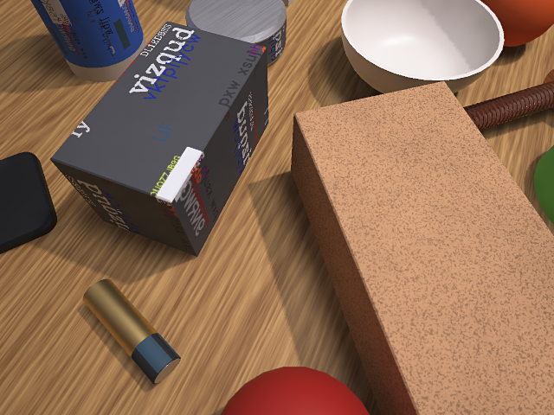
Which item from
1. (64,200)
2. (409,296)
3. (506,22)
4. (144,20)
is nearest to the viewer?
(409,296)

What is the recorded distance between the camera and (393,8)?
0.331 m

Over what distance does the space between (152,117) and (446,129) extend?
0.167 m

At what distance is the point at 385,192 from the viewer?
199 millimetres

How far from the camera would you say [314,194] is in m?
0.226

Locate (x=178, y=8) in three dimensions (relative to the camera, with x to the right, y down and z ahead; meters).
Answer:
(-0.097, -0.196, 0.374)

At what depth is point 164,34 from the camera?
0.245 meters

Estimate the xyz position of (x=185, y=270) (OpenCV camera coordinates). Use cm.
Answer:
(-5.8, 4.0, 24.1)

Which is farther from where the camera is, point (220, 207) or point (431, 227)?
point (220, 207)

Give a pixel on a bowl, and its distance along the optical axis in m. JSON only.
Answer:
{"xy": [420, 41], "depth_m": 0.338}

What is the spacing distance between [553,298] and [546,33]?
302 millimetres

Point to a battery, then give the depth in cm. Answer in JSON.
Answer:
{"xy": [132, 330], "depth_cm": 20.5}

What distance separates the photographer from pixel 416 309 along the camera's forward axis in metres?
0.169

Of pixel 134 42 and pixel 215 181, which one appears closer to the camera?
pixel 215 181

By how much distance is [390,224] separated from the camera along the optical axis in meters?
0.190

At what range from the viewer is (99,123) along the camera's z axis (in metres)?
0.208

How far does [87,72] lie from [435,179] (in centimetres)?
28.3

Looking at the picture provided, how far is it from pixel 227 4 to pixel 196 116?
16.2cm

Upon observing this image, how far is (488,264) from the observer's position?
0.588 feet
